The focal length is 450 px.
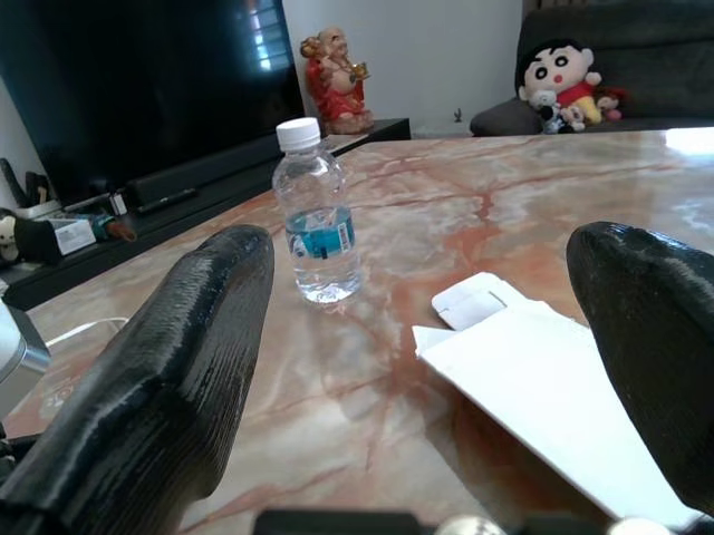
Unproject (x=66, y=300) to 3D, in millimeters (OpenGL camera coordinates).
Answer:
(-284, -38, -446)

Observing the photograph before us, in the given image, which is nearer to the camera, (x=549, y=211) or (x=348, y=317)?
(x=348, y=317)

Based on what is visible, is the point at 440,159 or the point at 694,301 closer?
the point at 694,301

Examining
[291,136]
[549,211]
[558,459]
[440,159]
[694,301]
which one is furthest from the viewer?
[440,159]

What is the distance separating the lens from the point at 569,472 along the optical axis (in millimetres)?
148

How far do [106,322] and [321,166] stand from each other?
0.763 feet

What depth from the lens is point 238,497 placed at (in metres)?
0.205

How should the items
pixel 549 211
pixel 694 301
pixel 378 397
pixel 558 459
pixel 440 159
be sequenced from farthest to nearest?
pixel 440 159
pixel 549 211
pixel 378 397
pixel 558 459
pixel 694 301

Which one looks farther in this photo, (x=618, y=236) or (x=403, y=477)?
(x=403, y=477)

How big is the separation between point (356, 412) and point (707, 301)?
7.82 inches

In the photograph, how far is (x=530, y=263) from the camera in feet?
1.147

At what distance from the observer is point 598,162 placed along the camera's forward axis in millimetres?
547

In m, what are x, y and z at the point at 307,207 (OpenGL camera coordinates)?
(-0.033, 0.037, -0.314)

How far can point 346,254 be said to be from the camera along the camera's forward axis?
0.333 metres

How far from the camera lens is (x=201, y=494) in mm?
68

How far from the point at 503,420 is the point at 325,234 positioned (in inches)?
7.21

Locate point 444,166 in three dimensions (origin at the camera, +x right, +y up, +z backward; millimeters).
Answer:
(127, 135, -642)

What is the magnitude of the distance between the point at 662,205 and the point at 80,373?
0.497 m

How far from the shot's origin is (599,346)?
0.091 meters

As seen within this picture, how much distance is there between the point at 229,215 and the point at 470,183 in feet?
1.059

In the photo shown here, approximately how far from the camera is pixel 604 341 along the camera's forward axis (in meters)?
0.088

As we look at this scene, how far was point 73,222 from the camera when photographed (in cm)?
105.5

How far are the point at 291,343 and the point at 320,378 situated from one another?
47 mm
